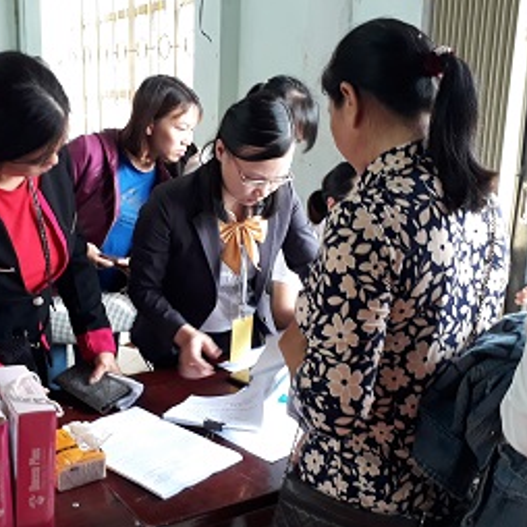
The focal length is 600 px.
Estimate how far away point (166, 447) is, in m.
1.117
